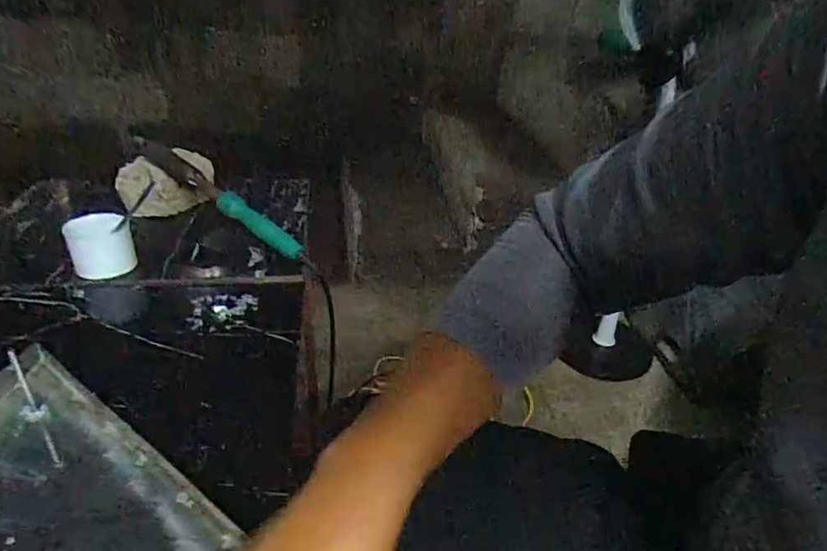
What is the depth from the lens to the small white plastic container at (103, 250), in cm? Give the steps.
Opposite edges: (90, 213), (109, 279)
Real size parallel to the image plane ~ 7.9 cm
Apparent size = sqrt((109 - 90)**2 + (279 - 213)**2) = 69 px
Focal length ~ 540 px
Depth = focal length * real size / apparent size = 540 * 7.9 / 69 = 61.8 cm
